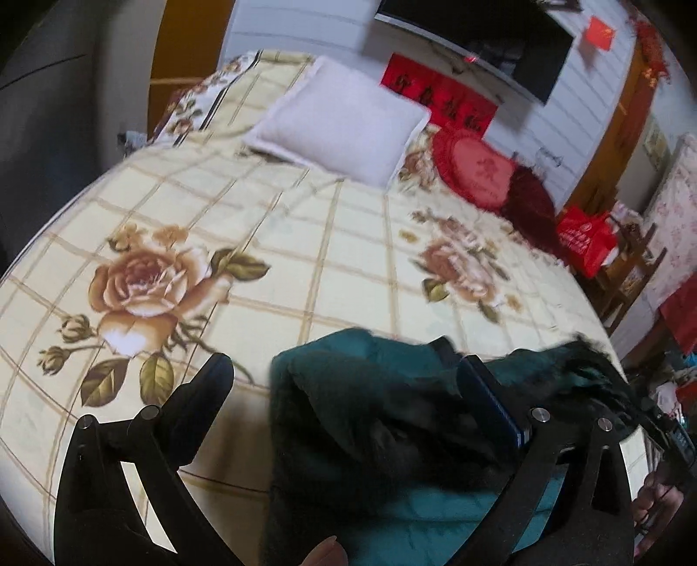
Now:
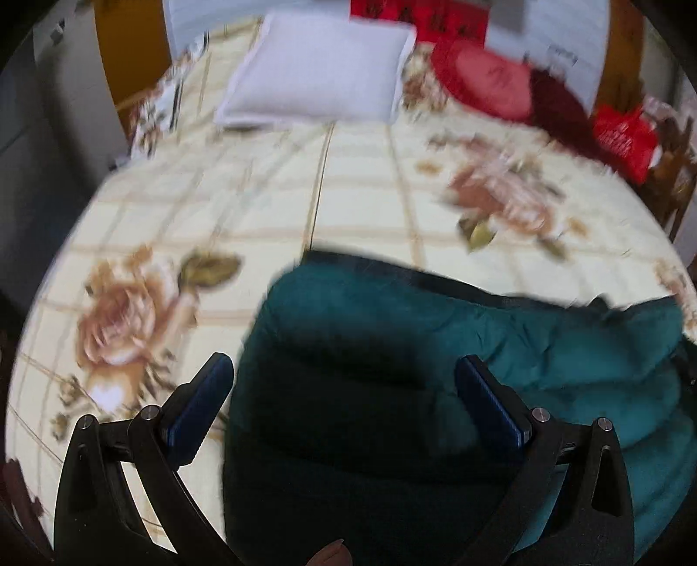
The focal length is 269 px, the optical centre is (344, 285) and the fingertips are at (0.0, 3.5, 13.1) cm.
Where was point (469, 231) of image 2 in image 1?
[430, 288]
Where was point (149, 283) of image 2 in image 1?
[181, 258]
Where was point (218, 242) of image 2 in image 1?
[249, 247]
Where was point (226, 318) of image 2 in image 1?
[254, 304]
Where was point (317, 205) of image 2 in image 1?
[327, 243]
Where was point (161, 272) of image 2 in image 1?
[195, 254]
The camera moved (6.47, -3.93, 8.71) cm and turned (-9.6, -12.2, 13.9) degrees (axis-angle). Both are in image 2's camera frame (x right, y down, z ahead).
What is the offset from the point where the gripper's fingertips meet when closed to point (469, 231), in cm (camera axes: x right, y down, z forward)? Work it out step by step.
Match in image 1: (430, 288)
Lens distortion: too large to triangulate
Depth ≈ 26.9 cm
Right of the camera ≈ 13.7 cm
Down from the camera ≈ -5.9 cm
From the fingertips = (right, down, depth) − fingertips = (13.7, -5.9, 26.9) − (0.0, 3.5, 13.1) = (13.7, -9.4, 13.8) cm
Between the fingers? no
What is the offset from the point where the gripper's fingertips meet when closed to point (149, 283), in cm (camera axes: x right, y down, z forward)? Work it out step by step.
Match in image 1: (181, 258)
Lens distortion: too large to triangulate
Depth ≈ 23.4 cm
Right of the camera ≈ -21.1 cm
Down from the camera ≈ -0.2 cm
From the fingertips = (right, down, depth) − fingertips = (-21.1, -0.2, 23.4) − (0.0, 3.5, 13.1) = (-21.1, -3.7, 10.3) cm
Between the fingers? no
